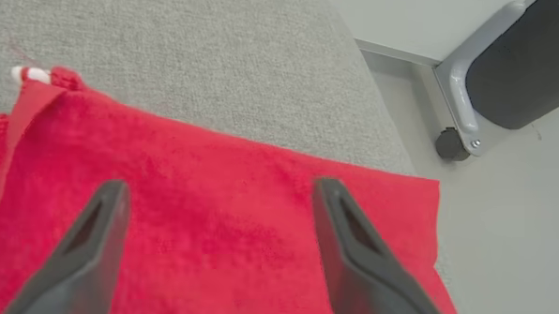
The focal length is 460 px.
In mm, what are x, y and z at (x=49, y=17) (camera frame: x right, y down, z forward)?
(-112, -69, 211)

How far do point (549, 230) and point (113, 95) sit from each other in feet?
3.100

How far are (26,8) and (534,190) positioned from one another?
1004mm

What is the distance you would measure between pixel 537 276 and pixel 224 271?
2.772 ft

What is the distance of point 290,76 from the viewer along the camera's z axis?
0.930ft

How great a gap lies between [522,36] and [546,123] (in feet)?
1.024

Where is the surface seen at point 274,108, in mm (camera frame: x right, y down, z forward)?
(-3, -27, 260)

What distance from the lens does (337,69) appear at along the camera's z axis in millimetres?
317

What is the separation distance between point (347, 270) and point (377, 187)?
5.46 inches

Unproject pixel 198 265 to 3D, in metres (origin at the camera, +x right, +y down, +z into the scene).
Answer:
(-0.028, 0.038, 0.158)

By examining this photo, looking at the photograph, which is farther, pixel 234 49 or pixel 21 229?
pixel 234 49

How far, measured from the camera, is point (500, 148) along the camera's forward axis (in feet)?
3.365

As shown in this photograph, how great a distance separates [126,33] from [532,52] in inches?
34.49

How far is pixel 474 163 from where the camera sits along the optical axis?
960 mm

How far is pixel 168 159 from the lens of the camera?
0.529 ft

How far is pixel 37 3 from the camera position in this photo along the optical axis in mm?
211

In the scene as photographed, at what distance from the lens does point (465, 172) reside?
3.031ft

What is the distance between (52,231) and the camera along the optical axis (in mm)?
137

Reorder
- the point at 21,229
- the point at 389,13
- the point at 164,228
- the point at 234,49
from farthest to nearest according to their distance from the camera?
the point at 389,13 → the point at 234,49 → the point at 164,228 → the point at 21,229

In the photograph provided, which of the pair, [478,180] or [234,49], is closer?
[234,49]

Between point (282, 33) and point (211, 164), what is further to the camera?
point (282, 33)

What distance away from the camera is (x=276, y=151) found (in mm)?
196

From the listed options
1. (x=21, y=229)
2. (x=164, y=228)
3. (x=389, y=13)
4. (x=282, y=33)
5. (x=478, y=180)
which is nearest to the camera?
(x=21, y=229)
